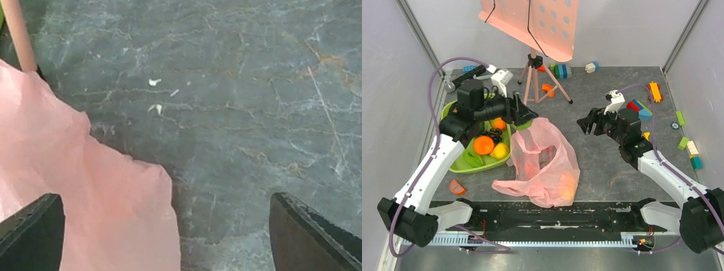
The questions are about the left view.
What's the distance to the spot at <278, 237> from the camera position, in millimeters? That's 137 mm.
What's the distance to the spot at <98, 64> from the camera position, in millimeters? That's 422 mm.
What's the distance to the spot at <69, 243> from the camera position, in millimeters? That's 259 mm.
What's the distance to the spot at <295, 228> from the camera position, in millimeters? That's 120 mm.
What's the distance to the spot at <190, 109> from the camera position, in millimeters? That's 371 mm.
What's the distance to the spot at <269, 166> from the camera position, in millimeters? That's 332 mm.
